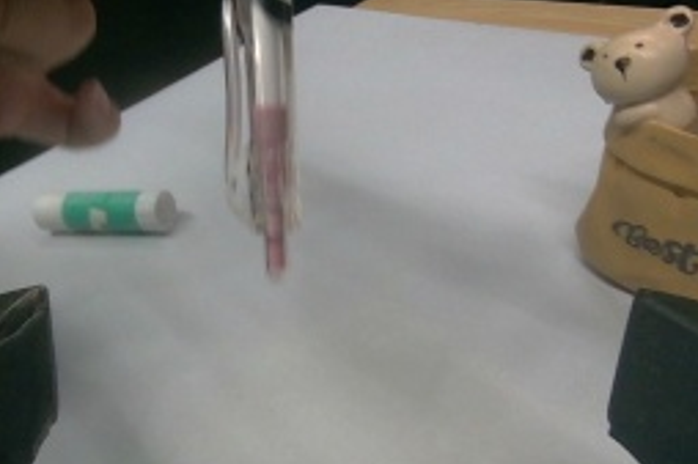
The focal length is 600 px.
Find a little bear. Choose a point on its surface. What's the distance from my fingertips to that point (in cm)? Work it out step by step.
Where the fingertips would meet: pixel (318, 314), depth ≈ 11.2 cm
Little bear: pixel (633, 64), depth ≈ 18.9 cm
Forward = object depth - fingertip depth = 18.9 - 11.2 = 7.7 cm
Right of the fingertips ≈ 10.6 cm
Down from the fingertips ≈ -7.5 cm
Total distance = √(forward² + right² + down²) = √(7.7² + 10.6² + (-7.5)²) = 15.1 cm
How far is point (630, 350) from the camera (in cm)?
8.4
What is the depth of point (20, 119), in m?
0.190
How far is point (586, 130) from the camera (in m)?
0.334
